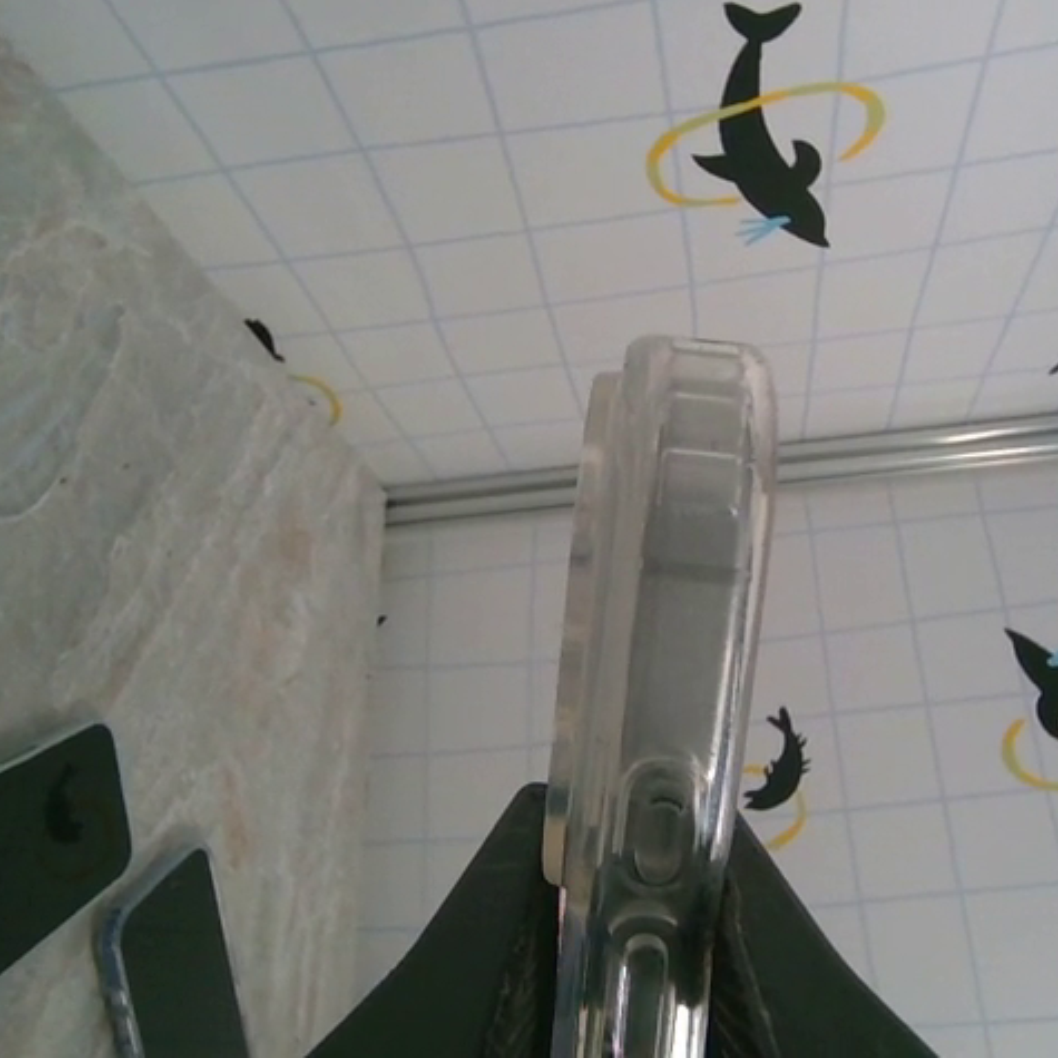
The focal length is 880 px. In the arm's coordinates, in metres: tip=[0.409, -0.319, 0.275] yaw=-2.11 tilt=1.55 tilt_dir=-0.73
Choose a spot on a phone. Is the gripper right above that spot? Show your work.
Phone: pixel (3, 851)
Going straight down, the gripper lands: left of the image
Error right in the image ≈ 0.171 m
Error up in the image ≈ 0.119 m
Image right, in the arm's axes = (cos(yaw), sin(yaw)) = (cos(-2.11), sin(-2.11)) = (-0.513, -0.858)
Image up, in the arm's axes = (-sin(yaw), cos(yaw)) = (0.858, -0.513)
Move = error right * image right + error up * image up = 0.171 * (-0.513, -0.858) + 0.119 * (0.858, -0.513) = (0.014, -0.208) m
Target = tip + move = (0.409, -0.319) + (0.014, -0.208) = (0.423, -0.527) m
Distance to move = sqrt(0.014^2 + (-0.208)^2) = 0.208 m
Lined up (within 0.02 m)? 0.208 >= 0.02, so no
